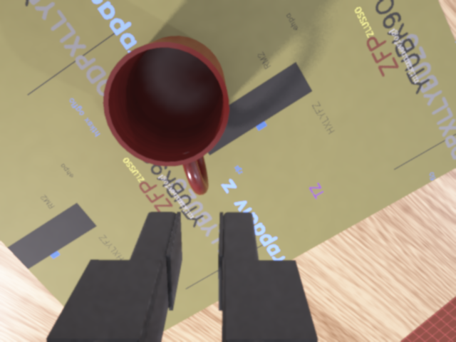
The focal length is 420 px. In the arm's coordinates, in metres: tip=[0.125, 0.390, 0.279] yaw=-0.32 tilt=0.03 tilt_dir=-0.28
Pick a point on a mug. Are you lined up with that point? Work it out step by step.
Mug: at (169, 105)
Going straight down, the gripper lands at: (206, 123)
Gap right in the image ≈ -0.030 m
Gap up in the image ≈ 0.016 m
Image right, in the arm's axes = (cos(yaw), sin(yaw)) = (cos(-0.32), sin(-0.32)) = (0.949, -0.315)
Image up, in the arm's axes = (-sin(yaw), cos(yaw)) = (0.315, 0.949)
Move = gap right · image right + gap up · image up = -0.030 · (0.949, -0.315) + 0.016 · (0.315, 0.949) = (-0.023, 0.025) m
New position = tip + move = (0.125, 0.390) + (-0.023, 0.025) = (0.102, 0.415) m
Distance to move = √((-0.023)² + 0.025²) = 0.034 m
Lined up (within 0.02 m)? 0.034 ≥ 0.02, so no
